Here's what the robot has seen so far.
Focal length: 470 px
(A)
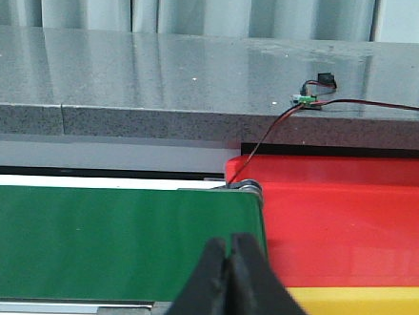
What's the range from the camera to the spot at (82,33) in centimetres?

108.4 cm.

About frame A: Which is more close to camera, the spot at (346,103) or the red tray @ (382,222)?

The red tray @ (382,222).

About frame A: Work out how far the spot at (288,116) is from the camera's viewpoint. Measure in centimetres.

56.3 cm.

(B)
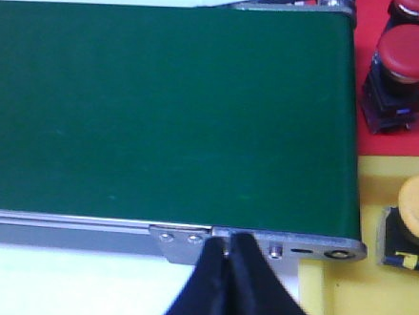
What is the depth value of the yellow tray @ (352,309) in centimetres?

28.7 cm.

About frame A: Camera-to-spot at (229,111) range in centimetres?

57.2 cm.

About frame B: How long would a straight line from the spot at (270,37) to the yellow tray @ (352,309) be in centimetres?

17.6 cm.

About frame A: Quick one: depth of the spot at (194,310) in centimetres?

8.1 cm.

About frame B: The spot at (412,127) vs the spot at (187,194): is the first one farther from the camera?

Yep.

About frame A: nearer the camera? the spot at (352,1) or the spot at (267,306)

The spot at (267,306).

